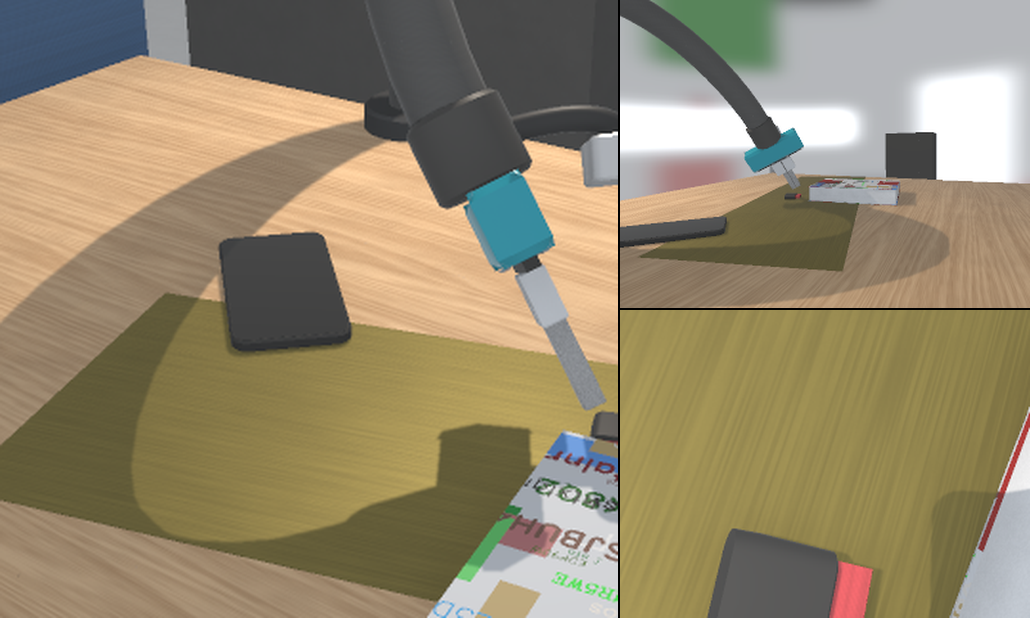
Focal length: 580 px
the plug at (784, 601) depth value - 5 inches
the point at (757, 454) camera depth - 6 inches
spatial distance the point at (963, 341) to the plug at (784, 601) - 4 inches
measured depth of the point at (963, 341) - 7 inches
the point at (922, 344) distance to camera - 6 inches
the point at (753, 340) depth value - 6 inches
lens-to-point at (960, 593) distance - 6 inches
